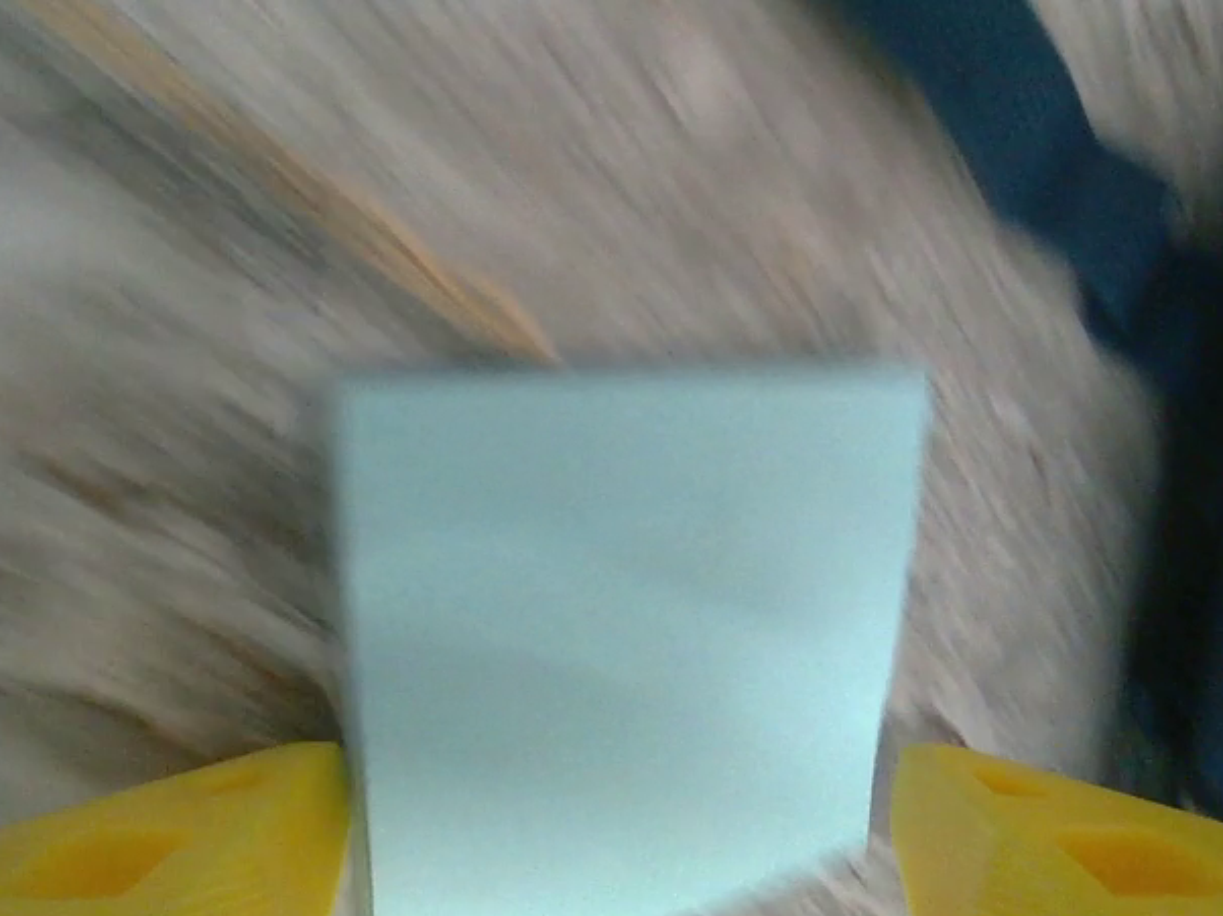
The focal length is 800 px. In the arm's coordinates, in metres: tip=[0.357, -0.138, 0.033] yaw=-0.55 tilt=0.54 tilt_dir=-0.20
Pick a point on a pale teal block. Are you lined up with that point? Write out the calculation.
Pale teal block: at (620, 650)
Spot straight below the gripper: (603, 769)
Offset right in the picture: about 0.003 m
Offset up in the picture: about 0.015 m
Picture right, in the arm's axes = (cos(yaw), sin(yaw)) = (cos(-0.55), sin(-0.55)) = (0.853, -0.523)
Picture up, in the arm's axes = (-sin(yaw), cos(yaw)) = (0.523, 0.853)
Move = offset right * picture right + offset up * picture up = 0.003 * (0.853, -0.523) + 0.015 * (0.523, 0.853) = (0.010, 0.011) m
Target = tip + move = (0.357, -0.138) + (0.010, 0.011) = (0.367, -0.127) m
Distance to move = sqrt(0.010^2 + 0.011^2) = 0.015 m
Lined up (within 0.02 m)? 0.015 < 0.02, so yes
